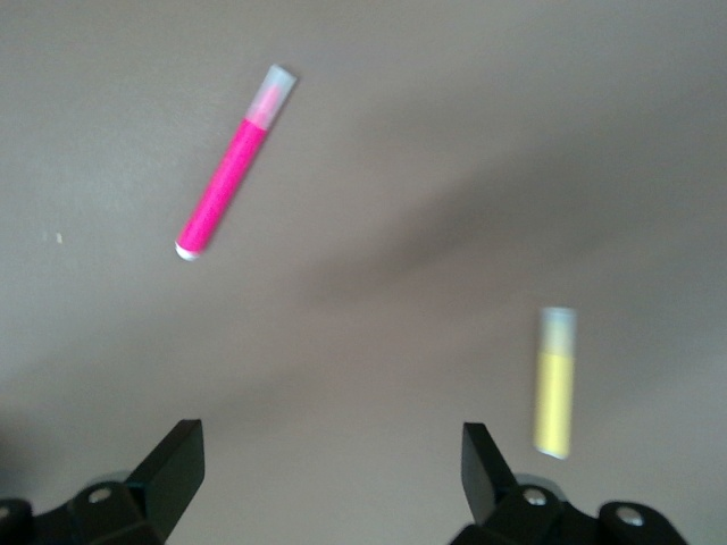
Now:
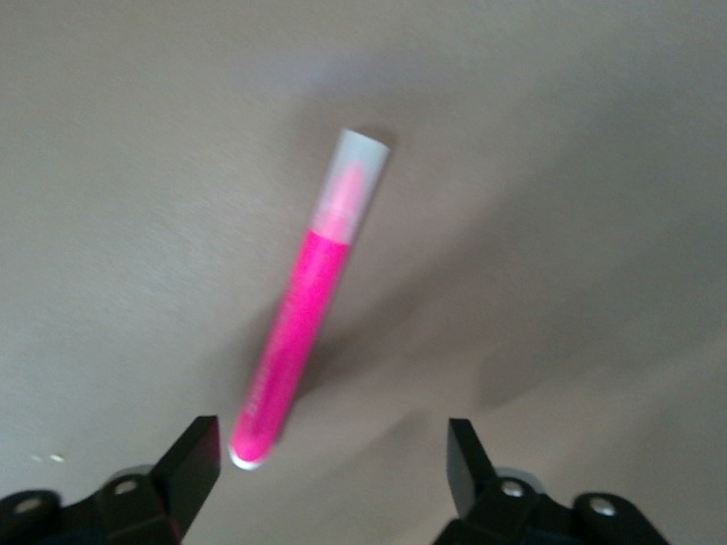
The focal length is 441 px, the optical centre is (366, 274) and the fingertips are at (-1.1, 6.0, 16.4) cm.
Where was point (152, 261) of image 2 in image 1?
[144, 118]
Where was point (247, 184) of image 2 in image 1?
[211, 84]
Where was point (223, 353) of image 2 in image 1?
[181, 185]
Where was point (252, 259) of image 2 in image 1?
[208, 130]
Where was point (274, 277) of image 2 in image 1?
[219, 142]
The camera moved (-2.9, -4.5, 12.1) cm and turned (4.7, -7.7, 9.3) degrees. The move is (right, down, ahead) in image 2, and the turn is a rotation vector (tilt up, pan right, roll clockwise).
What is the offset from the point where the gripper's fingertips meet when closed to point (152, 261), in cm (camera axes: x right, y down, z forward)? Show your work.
Match in image 1: (144, 118)
Lens distortion: small
Without the rotation = (144, 118) rotated by (-4.7, 7.7, -9.3) degrees = (200, 195)
Disparity in y = 195 - 261 = -66 px
Pixels from centre = 195 - 274 = -79 px
Depth = (focal length · move down - pixels from centre · move ahead) / disparity = (441 · (-4.5) - (-79) · 12.1) / (-66) = (-1984.5 - (-955.9)) / (-66) = -1028.6 / (-66) = 15.6 cm
Right of the camera = (x - centre x) · depth / focal length = (152 - 366) · 15.6 / 441 = -7.6 cm
Down from the camera = (y - centre y) · depth / focal length = (261 - 274) · 15.6 / 441 = -0.5 cm
Offset = (right, down, depth) - fingertips = (-7.6, -0.5, 15.6) - (-1.1, 6.0, 16.4) = (-6.5, -6.5, -0.8) cm
Is that point where the fingertips would close? no
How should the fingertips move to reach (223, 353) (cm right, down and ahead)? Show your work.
Match in image 1: (181, 185)
Lens distortion: small
Without the rotation = (181, 185) rotated by (-4.7, 7.7, -9.3) degrees = (240, 250)
Disparity in y = 250 - 353 = -103 px
Pixels from centre = 250 - 274 = -24 px
Depth = (focal length · move down - pixels from centre · move ahead) / disparity = (441 · (-4.5) - (-24) · 12.1) / (-103) = (-1984.5 - (-290.4)) / (-103) = -1694.1 / (-103) = 16.4 cm
Right of the camera = (x - centre x) · depth / focal length = (223 - 366) · 16.4 / 441 = -5.3 cm
Down from the camera = (y - centre y) · depth / focal length = (353 - 274) · 16.4 / 441 = 2.9 cm
Offset = (right, down, depth) - fingertips = (-5.3, 2.9, 16.4) - (-1.1, 6.0, 16.4) = (-4.2, -3.1, 0.0) cm
Is that point where the fingertips would close? no
